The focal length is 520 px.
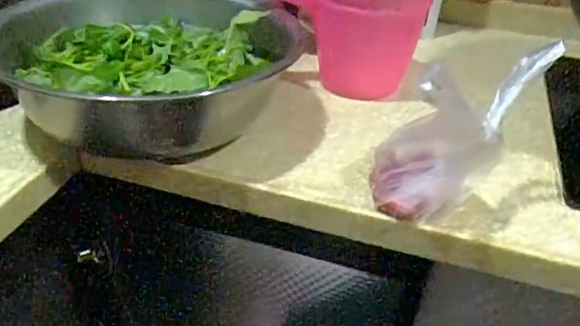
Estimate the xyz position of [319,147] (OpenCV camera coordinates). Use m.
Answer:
(0.033, -0.017, 0.584)

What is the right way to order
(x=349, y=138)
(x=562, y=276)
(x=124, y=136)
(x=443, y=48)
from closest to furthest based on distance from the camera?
1. (x=562, y=276)
2. (x=124, y=136)
3. (x=349, y=138)
4. (x=443, y=48)

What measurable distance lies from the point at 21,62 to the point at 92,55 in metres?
0.082

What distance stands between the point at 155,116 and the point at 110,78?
0.080 m

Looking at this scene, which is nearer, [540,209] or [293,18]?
[540,209]

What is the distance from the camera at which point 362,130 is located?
2.107 feet

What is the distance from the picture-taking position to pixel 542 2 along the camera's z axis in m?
0.891

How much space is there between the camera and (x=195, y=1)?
0.701 m

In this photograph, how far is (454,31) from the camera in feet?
2.930

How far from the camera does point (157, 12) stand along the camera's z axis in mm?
703

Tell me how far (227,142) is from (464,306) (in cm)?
29.7

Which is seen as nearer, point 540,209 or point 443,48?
point 540,209

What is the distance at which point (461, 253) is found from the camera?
0.477 m

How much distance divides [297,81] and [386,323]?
1.099 feet

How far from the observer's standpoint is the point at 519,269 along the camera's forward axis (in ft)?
1.547

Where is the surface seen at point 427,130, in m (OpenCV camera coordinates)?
(0.128, -0.030, 0.492)

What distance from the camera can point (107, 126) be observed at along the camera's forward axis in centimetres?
51.0

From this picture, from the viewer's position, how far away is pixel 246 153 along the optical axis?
0.560 meters

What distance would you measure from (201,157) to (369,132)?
0.217 meters

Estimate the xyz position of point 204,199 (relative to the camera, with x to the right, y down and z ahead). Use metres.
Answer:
(-0.093, 0.039, 0.551)

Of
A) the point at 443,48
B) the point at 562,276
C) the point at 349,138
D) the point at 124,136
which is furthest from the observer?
the point at 443,48

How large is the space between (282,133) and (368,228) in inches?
6.26

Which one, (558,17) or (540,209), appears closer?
(540,209)
